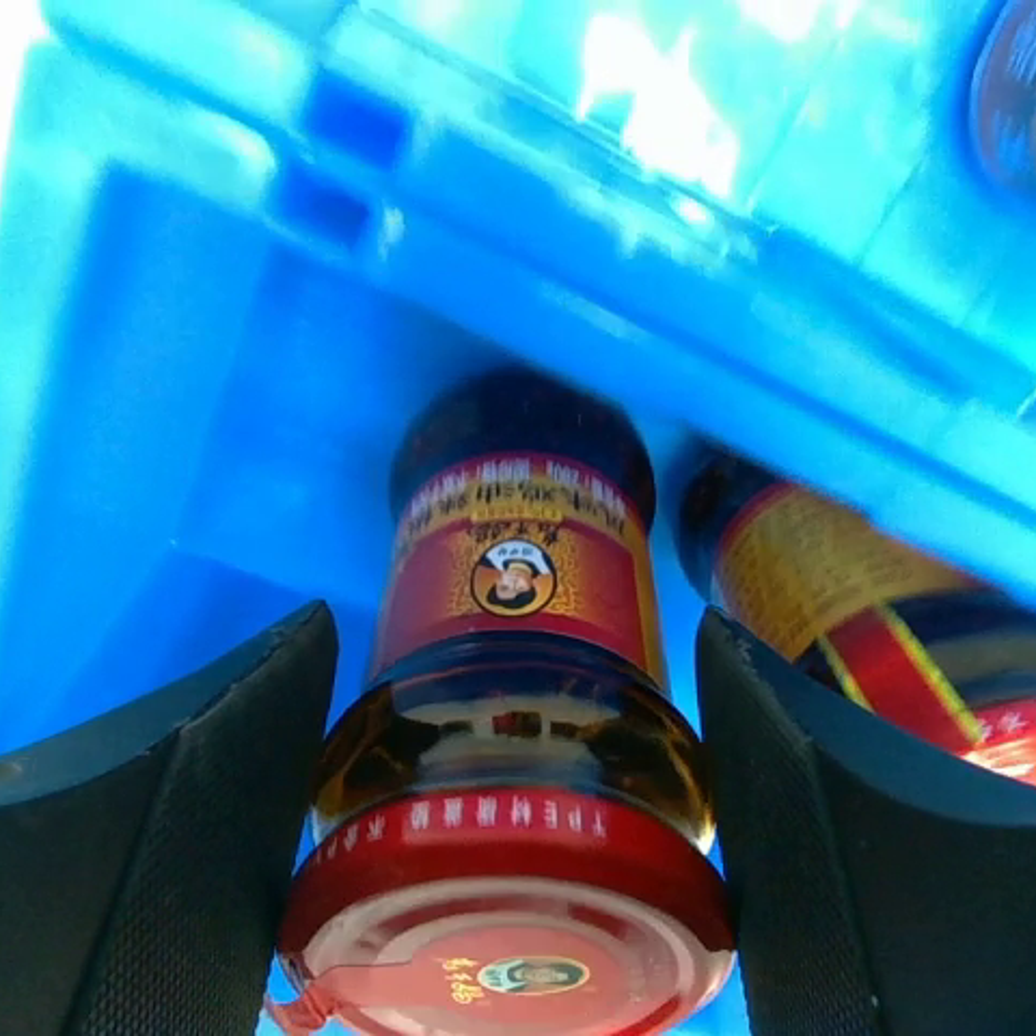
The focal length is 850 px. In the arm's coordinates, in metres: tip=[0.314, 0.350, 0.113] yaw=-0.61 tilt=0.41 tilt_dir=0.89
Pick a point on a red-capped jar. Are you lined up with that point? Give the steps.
Red-capped jar: at (510, 875)
Going straight down, the gripper lands at: (515, 624)
Error right in the picture ≈ 0.000 m
Error up in the picture ≈ 0.010 m (as if seen from straight overhead; perspective puts the point's pixel below the landing spot)
Picture right, in the arm's axes = (cos(yaw), sin(yaw)) = (cos(-0.61), sin(-0.61)) = (0.820, -0.573)
Picture up, in the arm's axes = (-sin(yaw), cos(yaw)) = (0.573, 0.820)
Move = error right × picture right + error up × picture up = 0.000 × (0.820, -0.573) + 0.010 × (0.573, 0.820) = (0.006, 0.008) m
Goal = tip + move = (0.314, 0.350) + (0.006, 0.008) = (0.320, 0.358) m
Distance to move = √(0.006² + 0.008²) = 0.010 m
Lined up (within 0.02 m)? 0.010 < 0.02, so yes
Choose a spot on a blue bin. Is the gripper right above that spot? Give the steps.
Blue bin: at (288, 214)
Going straight down, the gripper lands at: (515, 624)
Error right in the picture ≈ -0.028 m
Error up in the picture ≈ 0.070 m
Picture right, in the arm's axes = (cos(yaw), sin(yaw)) = (cos(-0.61), sin(-0.61)) = (0.820, -0.573)
Picture up, in the arm's axes = (-sin(yaw), cos(yaw)) = (0.573, 0.820)
Move = error right × picture right + error up × picture up = -0.028 × (0.820, -0.573) + 0.070 × (0.573, 0.820) = (0.017, 0.073) m
Goal = tip + move = (0.314, 0.350) + (0.017, 0.073) = (0.331, 0.423) m
Distance to move = √(0.017² + 0.073²) = 0.075 m
Lined up (within 0.02 m)? 0.075 ≥ 0.02, so no
